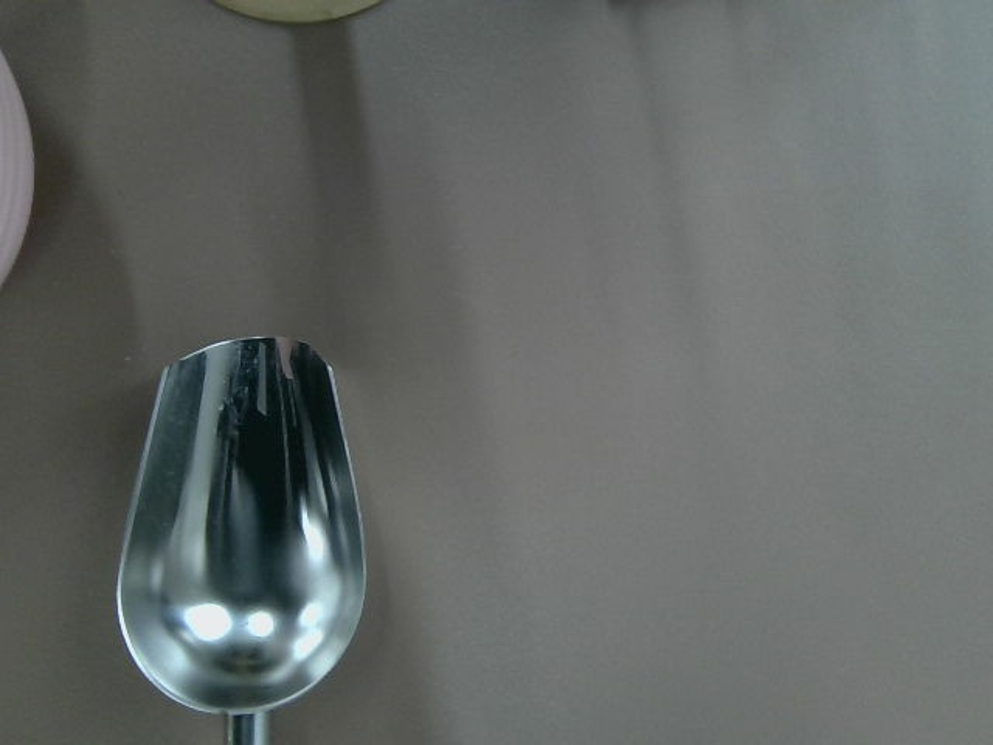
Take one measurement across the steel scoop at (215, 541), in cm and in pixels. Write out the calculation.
True span ≈ 9.3 cm
Opposite edges: (126, 541), (362, 541)
Span in the image = 362 - 126 = 236 px
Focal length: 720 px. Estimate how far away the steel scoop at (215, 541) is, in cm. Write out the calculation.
Distance = focal length × true span / span in the image = 720 × 9.3 / 236 = 28.4 cm
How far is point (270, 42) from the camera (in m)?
0.314
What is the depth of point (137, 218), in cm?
31.6
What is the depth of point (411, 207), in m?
0.317
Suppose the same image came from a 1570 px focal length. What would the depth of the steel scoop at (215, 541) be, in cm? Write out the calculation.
Distance = focal length × true span / span in the image = 1570 × 9.3 / 236 = 61.9 cm
